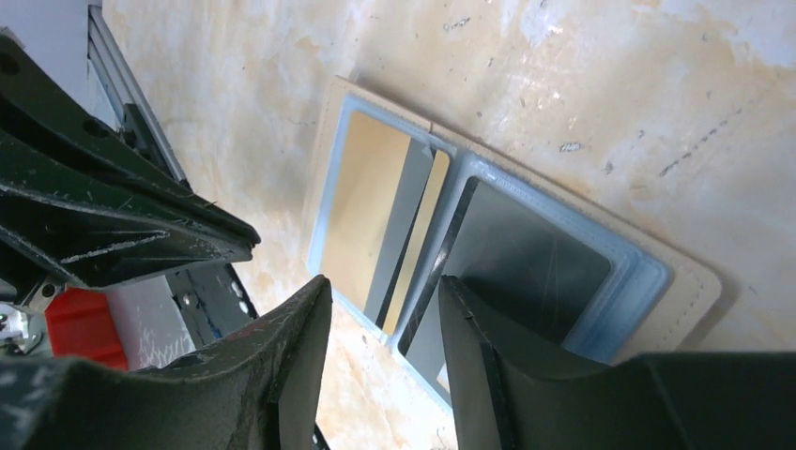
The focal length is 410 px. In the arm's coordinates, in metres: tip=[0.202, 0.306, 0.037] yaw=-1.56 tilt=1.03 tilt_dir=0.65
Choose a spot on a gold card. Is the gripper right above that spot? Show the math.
Gold card: pixel (361, 211)
Spot straight below the gripper: (420, 275)
Gap right in the picture ≈ -0.033 m
Gap up in the picture ≈ 0.023 m
Picture right, in the arm's axes = (cos(yaw), sin(yaw)) = (cos(-1.56), sin(-1.56)) = (0.011, -1.000)
Picture up, in the arm's axes = (-sin(yaw), cos(yaw)) = (1.000, 0.011)
Move = gap right × picture right + gap up × picture up = -0.033 × (0.011, -1.000) + 0.023 × (1.000, 0.011) = (0.023, 0.033) m
New position = tip + move = (0.202, 0.306) + (0.023, 0.033) = (0.225, 0.339) m
Length of the move = √(0.023² + 0.033²) = 0.040 m
Lined up (within 0.02 m)? 0.040 ≥ 0.02, so no
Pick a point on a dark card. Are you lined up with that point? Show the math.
Dark card: pixel (526, 262)
Spot straight below the gripper: (420, 275)
Gap right in the picture ≈ 0.044 m
Gap up in the picture ≈ 0.012 m
Picture right, in the arm's axes = (cos(yaw), sin(yaw)) = (cos(-1.56), sin(-1.56)) = (0.011, -1.000)
Picture up, in the arm's axes = (-sin(yaw), cos(yaw)) = (1.000, 0.011)
Move = gap right × picture right + gap up × picture up = 0.044 × (0.011, -1.000) + 0.012 × (1.000, 0.011) = (0.012, -0.044) m
New position = tip + move = (0.202, 0.306) + (0.012, -0.044) = (0.214, 0.262) m
Length of the move = √(0.012² + (-0.044)²) = 0.046 m
Lined up (within 0.02 m)? 0.046 ≥ 0.02, so no
